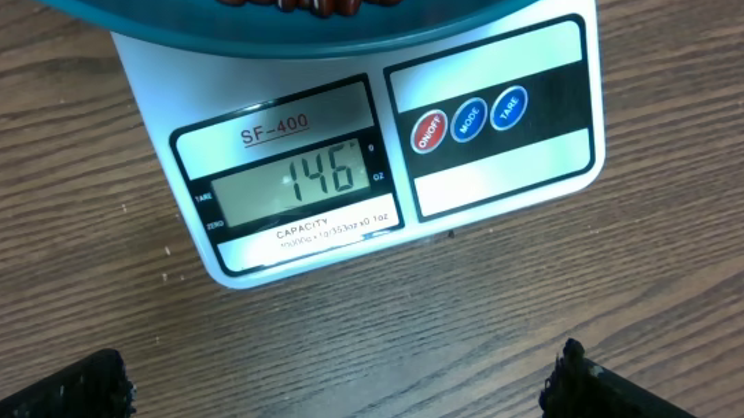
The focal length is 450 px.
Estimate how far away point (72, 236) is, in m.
0.172
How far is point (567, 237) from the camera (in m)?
0.185
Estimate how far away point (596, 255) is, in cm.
18.8
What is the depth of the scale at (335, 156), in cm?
15.6
